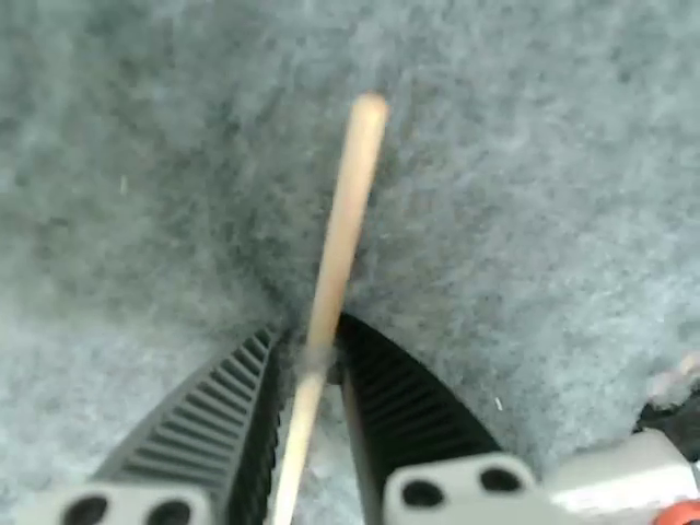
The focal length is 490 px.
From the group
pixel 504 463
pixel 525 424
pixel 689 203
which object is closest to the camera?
pixel 504 463

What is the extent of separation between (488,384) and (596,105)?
8.3cm

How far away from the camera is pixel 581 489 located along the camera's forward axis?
0.549 ft

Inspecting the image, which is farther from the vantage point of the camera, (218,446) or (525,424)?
(525,424)

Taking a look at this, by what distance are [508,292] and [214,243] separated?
0.073 meters

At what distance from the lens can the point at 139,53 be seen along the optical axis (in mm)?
81

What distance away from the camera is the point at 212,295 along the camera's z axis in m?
0.113

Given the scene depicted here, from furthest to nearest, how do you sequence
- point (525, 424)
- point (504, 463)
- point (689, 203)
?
point (525, 424), point (689, 203), point (504, 463)

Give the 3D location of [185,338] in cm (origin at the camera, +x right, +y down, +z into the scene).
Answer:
(-3.9, 1.7, 12.0)

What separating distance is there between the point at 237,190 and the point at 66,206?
0.032 metres

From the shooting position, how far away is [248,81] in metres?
0.087

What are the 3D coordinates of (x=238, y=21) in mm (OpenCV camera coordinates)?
(-18, -40, 81)

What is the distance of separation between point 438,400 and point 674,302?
85 millimetres

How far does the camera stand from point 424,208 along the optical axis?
0.108m

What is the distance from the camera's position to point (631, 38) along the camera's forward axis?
92 millimetres

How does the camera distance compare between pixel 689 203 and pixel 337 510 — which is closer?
pixel 689 203

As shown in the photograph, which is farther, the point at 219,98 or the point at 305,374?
the point at 305,374

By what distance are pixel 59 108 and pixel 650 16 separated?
4.17 inches

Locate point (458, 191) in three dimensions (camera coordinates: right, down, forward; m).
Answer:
(0.024, -0.016, 0.106)

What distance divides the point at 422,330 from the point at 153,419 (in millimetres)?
68

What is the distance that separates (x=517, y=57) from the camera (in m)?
0.091

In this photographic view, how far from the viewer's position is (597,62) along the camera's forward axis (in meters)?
0.094

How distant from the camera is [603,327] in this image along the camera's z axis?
0.139 meters
